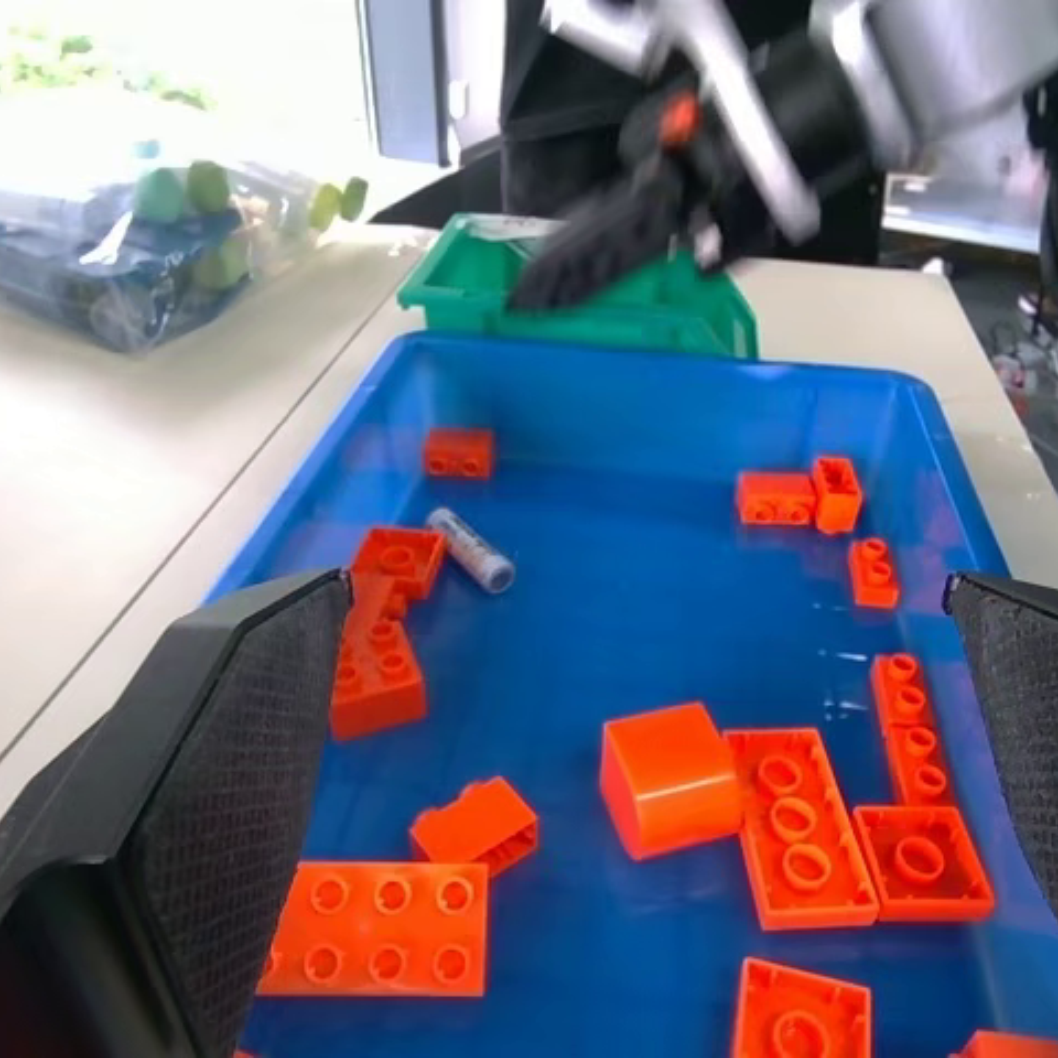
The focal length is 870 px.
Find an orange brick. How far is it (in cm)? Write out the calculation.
Pixel: (671, 794)
Endpoints: (651, 713), (684, 846)
Size in the image = sqrt((684 - 651)^2 + (846 - 713)^2) = 137 px
Real size ≈ 3.6 cm
Distance from the camera = focal length * real size / size in the image = 870 * 3.6 / 137 = 22.9 cm
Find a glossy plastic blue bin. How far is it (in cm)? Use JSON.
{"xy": [646, 605], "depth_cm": 32.3}
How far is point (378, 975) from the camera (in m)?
0.198
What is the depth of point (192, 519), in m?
0.365
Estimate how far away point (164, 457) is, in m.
0.409
